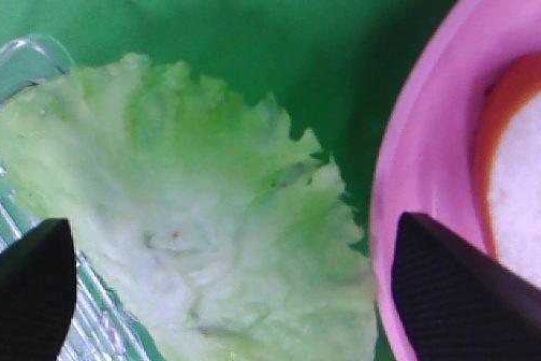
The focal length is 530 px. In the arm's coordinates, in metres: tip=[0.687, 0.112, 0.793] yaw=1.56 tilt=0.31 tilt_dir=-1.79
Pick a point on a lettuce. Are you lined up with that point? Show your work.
Lettuce: pixel (203, 233)
Going straight down, the gripper lands at: (242, 234)
Offset right in the image ≈ -0.009 m
Offset up in the image ≈ -0.001 m
Image right, in the arm's axes = (cos(yaw), sin(yaw)) = (cos(1.56), sin(1.56)) = (0.011, 1.000)
Image up, in the arm's axes = (-sin(yaw), cos(yaw)) = (-1.000, 0.011)
Move = offset right × image right + offset up × image up = -0.009 × (0.011, 1.000) + (-0.001) × (-1.000, 0.011) = (0.001, -0.009) m
Goal = tip + move = (0.687, 0.112) + (0.001, -0.009) = (0.688, 0.103) m
Distance to move = √(0.001² + (-0.009)²) = 0.009 m
Lined up (within 0.02 m)? 0.009 < 0.02, so yes
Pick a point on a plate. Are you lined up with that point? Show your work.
Plate: pixel (432, 148)
Going straight down, the gripper lands at: (242, 234)
Offset right in the image ≈ 0.043 m
Offset up in the image ≈ 0.018 m
Image right, in the arm's axes = (cos(yaw), sin(yaw)) = (cos(1.56), sin(1.56)) = (0.011, 1.000)
Image up, in the arm's axes = (-sin(yaw), cos(yaw)) = (-1.000, 0.011)
Move = offset right × image right + offset up × image up = 0.043 × (0.011, 1.000) + 0.018 × (-1.000, 0.011) = (-0.018, 0.043) m
Goal = tip + move = (0.687, 0.112) + (-0.018, 0.043) = (0.669, 0.155) m
Distance to move = √((-0.018)² + 0.043²) = 0.047 m
Lined up (within 0.02 m)? 0.047 ≥ 0.02, so no
